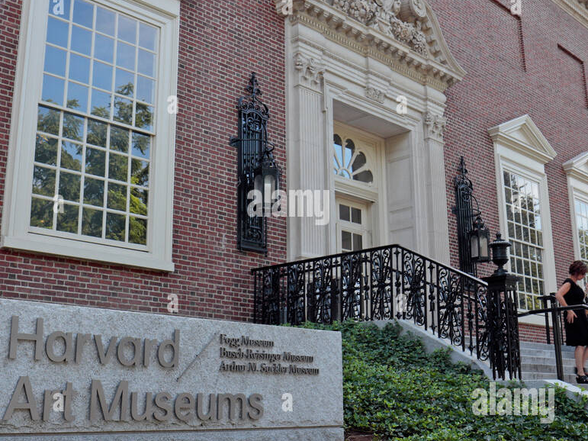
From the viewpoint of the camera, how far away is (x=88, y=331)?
4.83 m

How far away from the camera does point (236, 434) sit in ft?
17.8

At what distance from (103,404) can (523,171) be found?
47.9 feet

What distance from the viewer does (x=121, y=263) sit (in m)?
9.40

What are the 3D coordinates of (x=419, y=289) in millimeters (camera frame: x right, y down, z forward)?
(1751, 968, 10312)

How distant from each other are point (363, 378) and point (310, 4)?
24.0 feet

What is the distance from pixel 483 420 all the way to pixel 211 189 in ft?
17.3

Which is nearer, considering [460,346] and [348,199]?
[460,346]

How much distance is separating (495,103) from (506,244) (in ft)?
26.9

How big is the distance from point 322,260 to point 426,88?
18.7 feet

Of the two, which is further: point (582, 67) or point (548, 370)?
point (582, 67)

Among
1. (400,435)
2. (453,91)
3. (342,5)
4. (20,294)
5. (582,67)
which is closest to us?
(400,435)

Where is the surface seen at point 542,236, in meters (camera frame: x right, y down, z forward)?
(5.92, 0.39, 17.61)

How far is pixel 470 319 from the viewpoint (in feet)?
31.8

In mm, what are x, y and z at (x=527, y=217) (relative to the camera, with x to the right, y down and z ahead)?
(5457, -77, 17286)

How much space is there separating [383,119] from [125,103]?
567 centimetres

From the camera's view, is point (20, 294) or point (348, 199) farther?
point (348, 199)

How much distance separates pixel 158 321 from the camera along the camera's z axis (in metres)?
5.17

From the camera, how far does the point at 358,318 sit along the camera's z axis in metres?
10.5

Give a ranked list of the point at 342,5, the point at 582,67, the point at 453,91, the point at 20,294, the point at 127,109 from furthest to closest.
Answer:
the point at 582,67
the point at 453,91
the point at 342,5
the point at 127,109
the point at 20,294

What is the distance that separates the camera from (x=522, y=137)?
58.1ft

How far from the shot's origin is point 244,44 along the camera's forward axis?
12021mm

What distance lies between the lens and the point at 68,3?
979 centimetres
